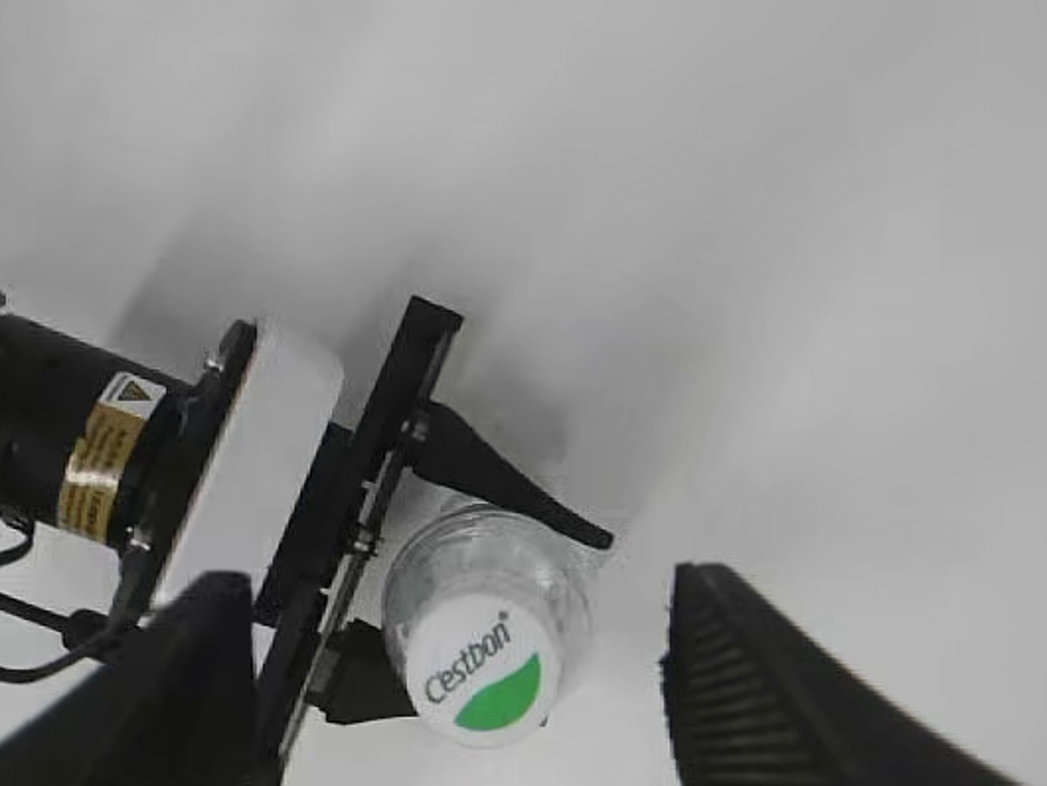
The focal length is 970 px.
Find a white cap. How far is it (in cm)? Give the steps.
Location: (483, 652)
Edges: (483, 591), (483, 747)
Size in pixels = 747 − 591 = 156 px
Actual size ≈ 3.3 cm
Depth = focal length × actual size / size in pixels = 970 × 3.3 / 156 = 20.5 cm
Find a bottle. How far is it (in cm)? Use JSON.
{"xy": [486, 613], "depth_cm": 21.1}
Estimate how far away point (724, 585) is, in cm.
11.0
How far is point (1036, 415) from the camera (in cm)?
39.1
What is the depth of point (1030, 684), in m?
0.382
